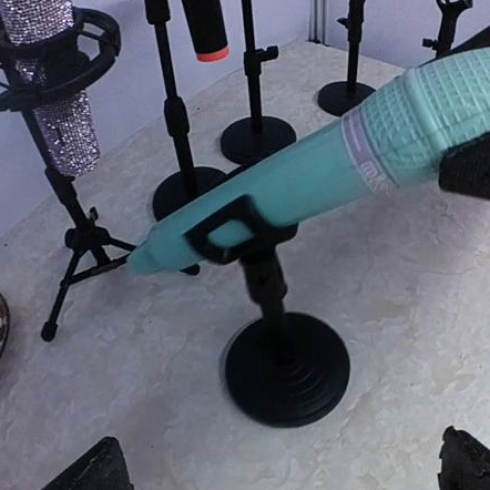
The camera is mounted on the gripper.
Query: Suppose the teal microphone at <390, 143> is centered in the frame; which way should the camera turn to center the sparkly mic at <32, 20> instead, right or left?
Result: Left
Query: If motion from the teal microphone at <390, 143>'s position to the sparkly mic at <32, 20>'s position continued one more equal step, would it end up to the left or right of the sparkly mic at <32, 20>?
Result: Left
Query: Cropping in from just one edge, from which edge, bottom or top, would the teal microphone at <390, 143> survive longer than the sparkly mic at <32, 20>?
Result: Top
